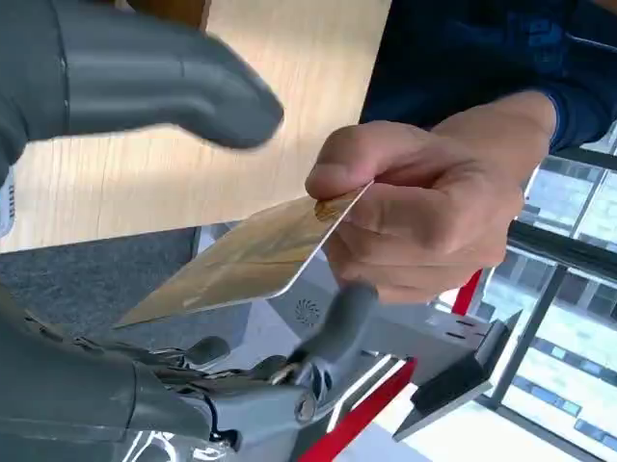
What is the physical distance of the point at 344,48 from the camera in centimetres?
52.1

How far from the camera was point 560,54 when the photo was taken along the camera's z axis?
526 mm

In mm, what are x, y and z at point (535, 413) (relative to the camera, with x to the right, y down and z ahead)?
(1624, 1317, 3123)

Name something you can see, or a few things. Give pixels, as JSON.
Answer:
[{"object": "gold card", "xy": [248, 259]}]

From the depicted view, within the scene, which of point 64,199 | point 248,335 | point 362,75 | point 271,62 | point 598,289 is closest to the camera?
point 64,199

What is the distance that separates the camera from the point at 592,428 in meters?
2.979

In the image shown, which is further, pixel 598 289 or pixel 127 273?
pixel 598 289

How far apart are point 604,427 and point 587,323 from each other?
698 millimetres

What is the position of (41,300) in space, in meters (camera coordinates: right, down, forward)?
(-0.762, 0.200, 1.120)

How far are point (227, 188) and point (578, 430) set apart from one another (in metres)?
3.513

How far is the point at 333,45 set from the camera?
0.499m

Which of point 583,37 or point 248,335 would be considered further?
point 248,335

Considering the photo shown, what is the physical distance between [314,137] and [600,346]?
3250mm

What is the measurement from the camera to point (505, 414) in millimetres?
3086

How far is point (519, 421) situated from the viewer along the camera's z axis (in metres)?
3.016

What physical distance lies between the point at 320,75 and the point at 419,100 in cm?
18.6

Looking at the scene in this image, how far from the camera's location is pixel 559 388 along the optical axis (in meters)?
3.067

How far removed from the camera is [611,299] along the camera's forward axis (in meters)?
2.934
